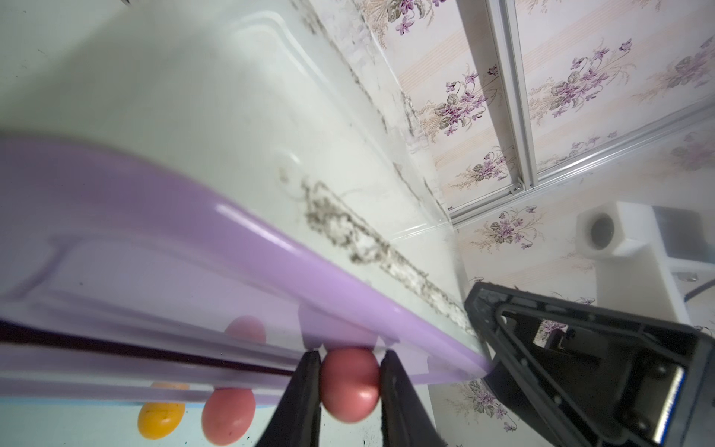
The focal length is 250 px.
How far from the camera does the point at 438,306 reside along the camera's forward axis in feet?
0.296

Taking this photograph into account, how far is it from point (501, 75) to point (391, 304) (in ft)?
1.636

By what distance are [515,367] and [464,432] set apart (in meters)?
0.634

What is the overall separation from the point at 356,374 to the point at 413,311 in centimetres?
2.9

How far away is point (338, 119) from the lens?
73mm

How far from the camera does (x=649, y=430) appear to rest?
0.298 ft

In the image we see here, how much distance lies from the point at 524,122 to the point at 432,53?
0.231 m

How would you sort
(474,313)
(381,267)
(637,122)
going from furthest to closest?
(637,122), (474,313), (381,267)

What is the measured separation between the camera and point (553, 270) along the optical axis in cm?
59.8

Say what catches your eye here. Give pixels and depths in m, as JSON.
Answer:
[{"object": "pink knob", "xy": [350, 386], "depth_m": 0.080}, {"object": "yellow knob", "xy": [160, 414], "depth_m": 0.167}]

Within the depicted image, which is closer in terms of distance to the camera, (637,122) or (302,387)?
(302,387)

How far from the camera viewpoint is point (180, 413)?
0.587 ft

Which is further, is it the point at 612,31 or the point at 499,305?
the point at 612,31

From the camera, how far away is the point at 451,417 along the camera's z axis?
593 mm

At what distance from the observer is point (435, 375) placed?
0.119 m

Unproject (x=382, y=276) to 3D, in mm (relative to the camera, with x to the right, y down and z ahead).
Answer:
(7, 13, 63)

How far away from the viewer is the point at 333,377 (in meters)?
0.081

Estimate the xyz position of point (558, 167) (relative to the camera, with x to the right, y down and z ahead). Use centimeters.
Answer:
(52.6, -12.7, 64.2)
